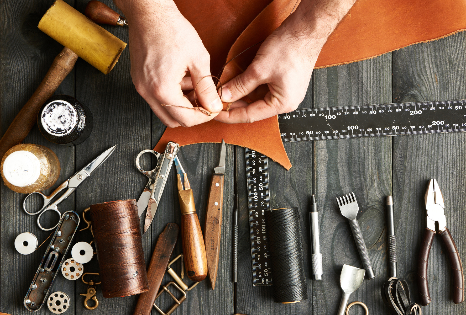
1. how far the point at (135, 29) from the cut leather piece near (232, 137)
Tell me briefly.
166 mm
2. Estimate the distance from the camera to the wooden handled leather tool near (215, 218). Tell me briefly.
465 mm or so.
3. If I'm looking through this camera, how far away is the black metal ruler near (258, 215)? Tell me briefly.
Around 469 mm.
4. depth from camera for the black thread spool near (286, 255)
Tell me briefly.
Somewhere near 442 mm.
5. How far is the wooden handled leather tool near (215, 218) from the brown thread spool near (119, 248)? Tell me briefly.
Close to 113 mm.
6. The brown thread spool near (119, 248) is how far from the camera? Answer in a sentence.
The camera is 424 mm from the brown thread spool near (119, 248).
7. Of the cut leather piece near (232, 137) and the point at (135, 29), which is a longer way from the camera? Answer in a sentence.
The cut leather piece near (232, 137) is further away.
8. From the camera, how far is the point at (398, 128)? Tell me briefly.
About 473 mm.
